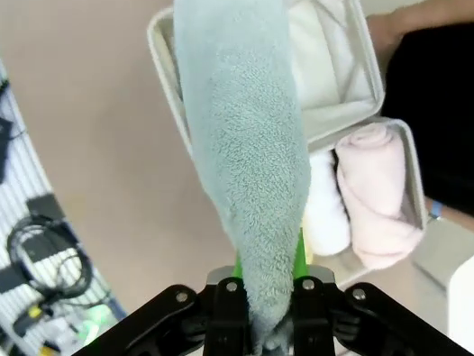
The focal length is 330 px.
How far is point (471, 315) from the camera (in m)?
0.840
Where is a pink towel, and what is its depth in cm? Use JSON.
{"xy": [370, 154], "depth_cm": 40.1}
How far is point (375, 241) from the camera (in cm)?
47.0
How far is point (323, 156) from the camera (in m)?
0.488
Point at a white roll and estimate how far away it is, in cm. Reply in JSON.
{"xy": [326, 226], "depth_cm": 51.4}
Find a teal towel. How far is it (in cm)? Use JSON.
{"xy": [231, 19], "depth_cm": 14.3}
